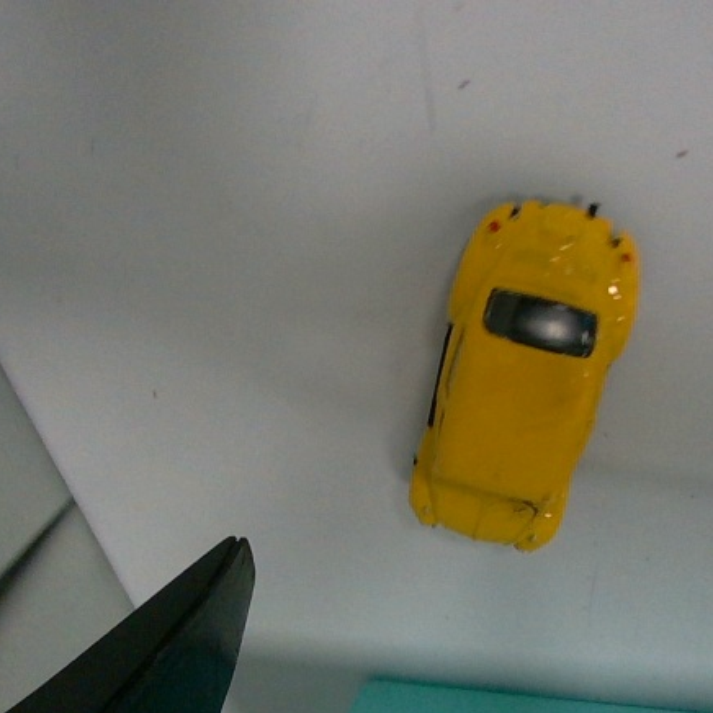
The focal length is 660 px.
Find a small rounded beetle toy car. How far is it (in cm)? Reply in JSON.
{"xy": [545, 290], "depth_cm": 15.3}
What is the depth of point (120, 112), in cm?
17.4
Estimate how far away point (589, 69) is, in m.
0.151
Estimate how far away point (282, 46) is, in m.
0.159
